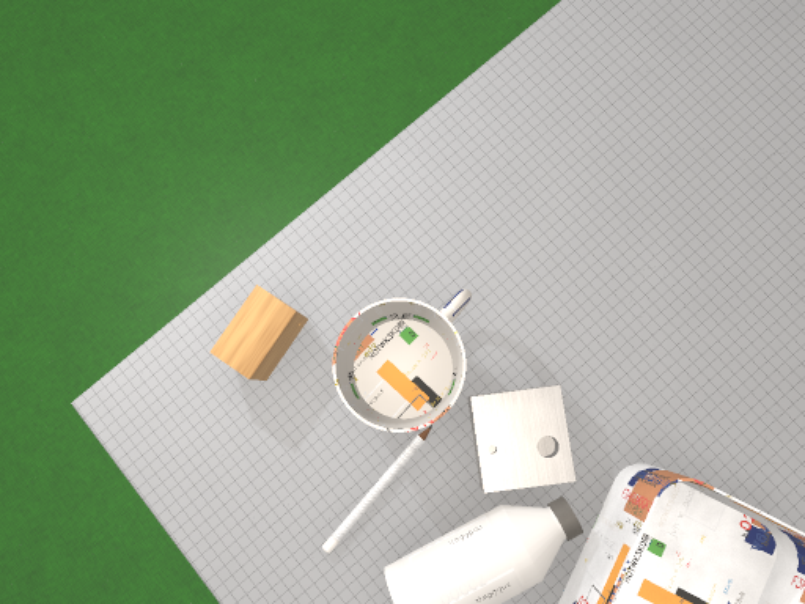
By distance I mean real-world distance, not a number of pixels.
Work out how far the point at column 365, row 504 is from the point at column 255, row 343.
6 inches.
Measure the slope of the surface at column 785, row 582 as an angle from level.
90 degrees.
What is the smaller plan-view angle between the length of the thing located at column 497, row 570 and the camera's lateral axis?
27 degrees.
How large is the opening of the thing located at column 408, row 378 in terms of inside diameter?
4 inches.
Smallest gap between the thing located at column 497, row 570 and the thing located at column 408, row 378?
3 inches.
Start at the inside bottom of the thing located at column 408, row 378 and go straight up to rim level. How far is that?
3 inches.
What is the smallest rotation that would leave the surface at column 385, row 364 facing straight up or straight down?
0 degrees.
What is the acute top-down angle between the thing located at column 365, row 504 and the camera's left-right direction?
49 degrees.
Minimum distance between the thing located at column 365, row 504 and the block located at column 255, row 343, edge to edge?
5 inches.
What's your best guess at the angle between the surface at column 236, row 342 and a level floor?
0 degrees.
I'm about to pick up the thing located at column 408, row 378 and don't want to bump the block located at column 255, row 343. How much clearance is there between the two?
2 inches.
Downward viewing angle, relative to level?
81 degrees.
